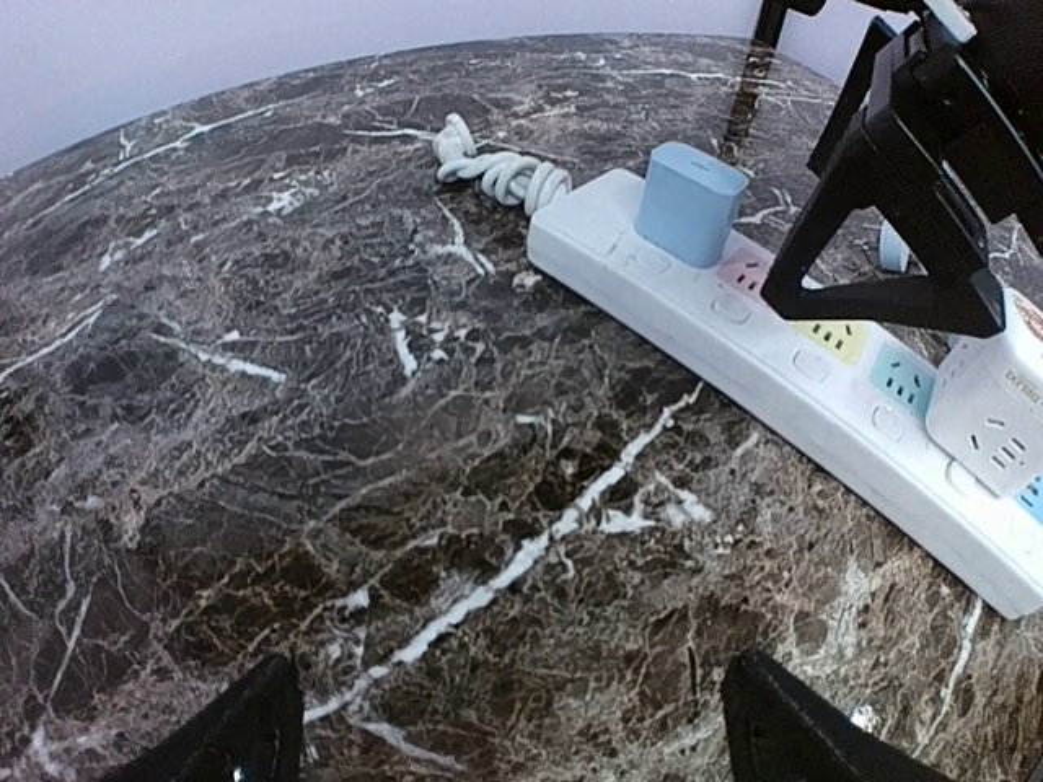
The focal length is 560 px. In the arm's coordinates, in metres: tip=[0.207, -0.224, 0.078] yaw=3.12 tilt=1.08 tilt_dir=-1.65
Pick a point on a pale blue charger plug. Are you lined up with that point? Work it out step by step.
Pale blue charger plug: pixel (693, 191)
Going straight down, the gripper lands at: (497, 720)
Offset right in the image ≈ 0.079 m
Offset up in the image ≈ 0.187 m
Image right, in the arm's axes = (cos(yaw), sin(yaw)) = (cos(3.12), sin(3.12)) = (-1.000, 0.022)
Image up, in the arm's axes = (-sin(yaw), cos(yaw)) = (-0.022, -1.000)
Move = offset right * image right + offset up * image up = 0.079 * (-1.000, 0.022) + 0.187 * (-0.022, -1.000) = (-0.083, -0.185) m
Target = tip + move = (0.207, -0.224) + (-0.083, -0.185) = (0.124, -0.409) m
Distance to move = sqrt((-0.083)^2 + (-0.185)^2) = 0.203 m
Lined up (within 0.02 m)? 0.203 >= 0.02, so no
